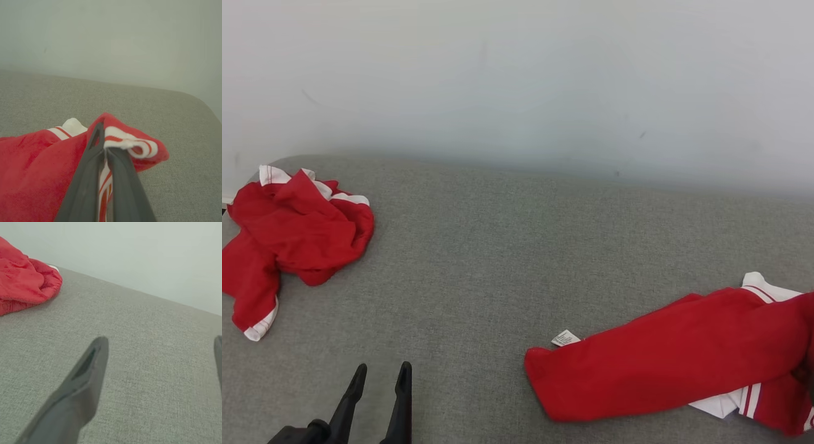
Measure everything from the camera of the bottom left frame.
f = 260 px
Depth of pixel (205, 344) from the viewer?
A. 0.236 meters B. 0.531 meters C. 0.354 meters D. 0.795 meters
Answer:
C.
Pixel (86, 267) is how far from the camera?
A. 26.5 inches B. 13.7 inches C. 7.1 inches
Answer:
A.
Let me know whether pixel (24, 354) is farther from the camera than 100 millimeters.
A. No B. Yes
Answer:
B.
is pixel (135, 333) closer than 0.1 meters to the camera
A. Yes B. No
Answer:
B.
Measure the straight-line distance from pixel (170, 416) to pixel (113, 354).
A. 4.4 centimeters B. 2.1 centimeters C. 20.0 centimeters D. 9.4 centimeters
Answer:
D.
